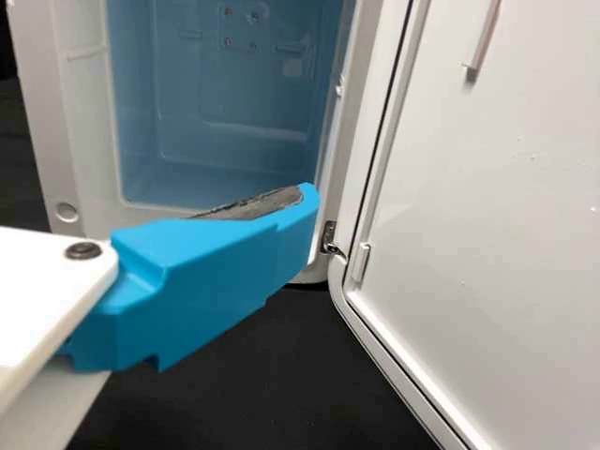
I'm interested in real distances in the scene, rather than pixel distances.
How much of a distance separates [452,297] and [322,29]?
0.360 meters

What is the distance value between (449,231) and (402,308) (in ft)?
0.248

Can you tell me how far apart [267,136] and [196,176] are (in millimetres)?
106

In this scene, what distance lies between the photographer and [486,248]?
8.83 inches

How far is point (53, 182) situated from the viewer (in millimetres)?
341

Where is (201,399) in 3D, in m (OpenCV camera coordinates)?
(-0.065, 0.120, 0.282)

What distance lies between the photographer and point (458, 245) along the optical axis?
9.50 inches

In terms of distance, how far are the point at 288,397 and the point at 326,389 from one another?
30mm

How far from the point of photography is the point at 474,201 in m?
0.228

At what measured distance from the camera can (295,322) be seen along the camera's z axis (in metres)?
0.358

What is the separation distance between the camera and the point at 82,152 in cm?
34.4

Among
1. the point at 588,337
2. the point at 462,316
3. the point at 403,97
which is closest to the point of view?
the point at 588,337

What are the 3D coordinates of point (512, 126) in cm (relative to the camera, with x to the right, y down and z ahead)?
(10.6, -4.9, 20.3)

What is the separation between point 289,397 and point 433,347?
107 mm

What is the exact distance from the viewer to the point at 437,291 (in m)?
0.261

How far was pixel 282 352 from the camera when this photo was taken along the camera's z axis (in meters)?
0.326

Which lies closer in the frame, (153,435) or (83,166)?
(153,435)

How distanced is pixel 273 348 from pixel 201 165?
0.987ft

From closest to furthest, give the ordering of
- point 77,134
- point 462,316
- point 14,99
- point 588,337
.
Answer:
1. point 588,337
2. point 462,316
3. point 77,134
4. point 14,99

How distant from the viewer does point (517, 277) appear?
0.209m

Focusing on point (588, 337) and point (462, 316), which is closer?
point (588, 337)

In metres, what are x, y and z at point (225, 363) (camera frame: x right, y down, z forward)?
(-0.054, 0.105, 0.312)

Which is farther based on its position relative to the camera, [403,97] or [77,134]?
[77,134]
